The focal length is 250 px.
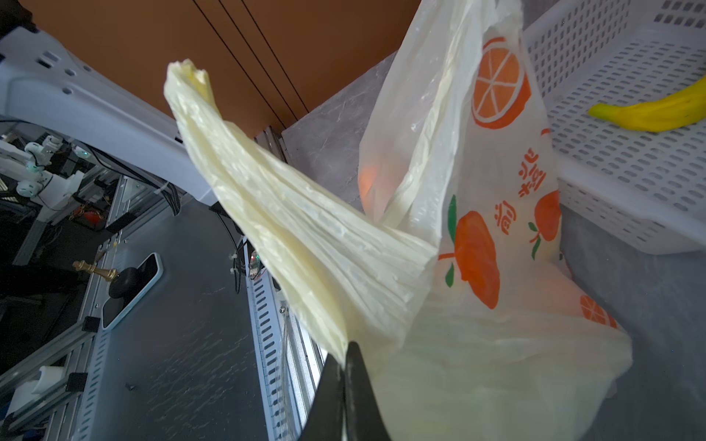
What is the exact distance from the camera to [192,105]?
0.097 m

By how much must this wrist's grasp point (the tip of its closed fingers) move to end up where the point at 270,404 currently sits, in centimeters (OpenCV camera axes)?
(-9.2, 17.5, 21.6)

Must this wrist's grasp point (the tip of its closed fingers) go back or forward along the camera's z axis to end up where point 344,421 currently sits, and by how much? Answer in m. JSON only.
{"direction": "back", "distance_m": 0.025}

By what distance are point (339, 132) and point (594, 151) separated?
1.287 ft

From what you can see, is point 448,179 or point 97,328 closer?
point 448,179

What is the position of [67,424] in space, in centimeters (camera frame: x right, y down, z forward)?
(-47.8, 34.2, 42.7)

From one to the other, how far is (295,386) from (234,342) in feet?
0.412

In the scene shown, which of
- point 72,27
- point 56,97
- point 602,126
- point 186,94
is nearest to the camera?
point 186,94

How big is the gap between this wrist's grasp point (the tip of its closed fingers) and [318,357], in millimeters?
261

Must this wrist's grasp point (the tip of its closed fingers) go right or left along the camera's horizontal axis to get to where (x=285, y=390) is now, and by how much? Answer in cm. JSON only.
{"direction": "left", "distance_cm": 7.4}

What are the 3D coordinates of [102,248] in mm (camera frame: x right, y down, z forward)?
(-675, 93, 688)

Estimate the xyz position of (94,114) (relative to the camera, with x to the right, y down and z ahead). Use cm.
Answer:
(-23.0, -8.5, 22.7)

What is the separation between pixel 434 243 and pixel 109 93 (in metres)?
0.321

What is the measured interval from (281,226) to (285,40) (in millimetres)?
563

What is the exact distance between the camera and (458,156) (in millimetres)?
110

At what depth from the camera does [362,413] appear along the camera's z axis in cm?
6.2

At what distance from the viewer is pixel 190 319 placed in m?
0.431

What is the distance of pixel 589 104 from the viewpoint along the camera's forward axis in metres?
0.328

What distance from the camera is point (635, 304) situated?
0.228 meters

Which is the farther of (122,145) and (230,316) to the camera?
(230,316)

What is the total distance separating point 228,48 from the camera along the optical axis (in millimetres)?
500

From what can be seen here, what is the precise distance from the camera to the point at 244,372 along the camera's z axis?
1.134 ft

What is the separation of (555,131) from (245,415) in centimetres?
53.3

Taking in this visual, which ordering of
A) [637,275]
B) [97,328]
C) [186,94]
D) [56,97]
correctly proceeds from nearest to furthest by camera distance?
[186,94] < [56,97] < [637,275] < [97,328]

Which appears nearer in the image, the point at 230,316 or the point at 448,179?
the point at 448,179

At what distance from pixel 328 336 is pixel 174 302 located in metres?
0.513

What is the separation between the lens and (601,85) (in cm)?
33.3
